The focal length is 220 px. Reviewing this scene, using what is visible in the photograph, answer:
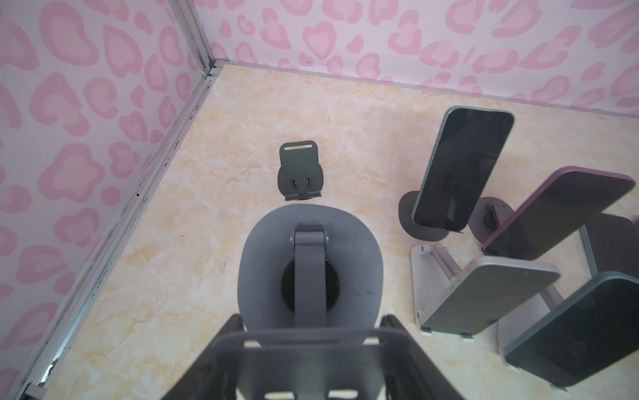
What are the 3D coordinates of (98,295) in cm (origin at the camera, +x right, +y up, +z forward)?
(-31.5, -13.2, 33.0)

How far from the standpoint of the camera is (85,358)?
29.5 cm

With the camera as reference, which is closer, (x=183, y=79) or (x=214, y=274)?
(x=214, y=274)

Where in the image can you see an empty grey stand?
(359, 270)

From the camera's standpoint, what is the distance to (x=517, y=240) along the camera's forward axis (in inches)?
11.88

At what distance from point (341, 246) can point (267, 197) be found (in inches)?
10.96

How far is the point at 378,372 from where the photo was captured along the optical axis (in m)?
0.077

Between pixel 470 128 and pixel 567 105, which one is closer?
pixel 470 128

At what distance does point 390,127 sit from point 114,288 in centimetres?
53.4

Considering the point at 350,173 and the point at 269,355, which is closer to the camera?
the point at 269,355

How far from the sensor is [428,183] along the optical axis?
284 millimetres

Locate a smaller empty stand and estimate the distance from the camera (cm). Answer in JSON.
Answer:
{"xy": [300, 173], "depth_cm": 34.8}

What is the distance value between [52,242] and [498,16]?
812 millimetres

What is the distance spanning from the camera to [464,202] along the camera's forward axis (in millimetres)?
287

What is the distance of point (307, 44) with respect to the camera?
50.1 centimetres

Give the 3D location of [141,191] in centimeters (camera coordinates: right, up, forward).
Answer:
(-33.6, 1.5, 44.2)

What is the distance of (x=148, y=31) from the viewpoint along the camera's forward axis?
0.431 m

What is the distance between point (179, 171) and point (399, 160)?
41.0cm

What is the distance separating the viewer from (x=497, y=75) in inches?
18.38
